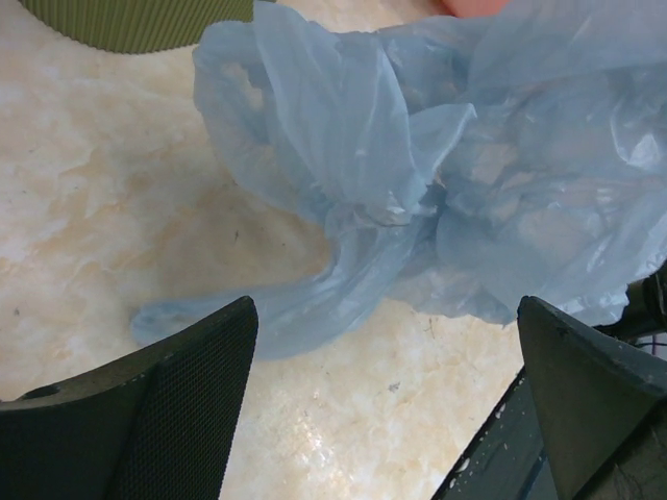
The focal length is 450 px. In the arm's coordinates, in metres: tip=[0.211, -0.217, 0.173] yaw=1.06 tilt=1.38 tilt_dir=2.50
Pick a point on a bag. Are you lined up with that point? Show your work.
Bag: pixel (460, 167)
Spot straight below the gripper: (234, 381)
Error right in the image ≈ 0.024 m
Error up in the image ≈ 0.059 m
Image right, in the arm's axes = (cos(yaw), sin(yaw)) = (cos(1.06), sin(1.06)) = (0.489, 0.872)
Image up, in the arm's axes = (-sin(yaw), cos(yaw)) = (-0.872, 0.489)
Move = error right * image right + error up * image up = 0.024 * (0.489, 0.872) + 0.059 * (-0.872, 0.489) = (-0.040, 0.050) m
New position = tip + move = (0.211, -0.217) + (-0.040, 0.050) = (0.171, -0.167) m
Distance to move = sqrt((-0.040)^2 + 0.050^2) = 0.064 m
Lined up (within 0.02 m)? 0.064 >= 0.02, so no
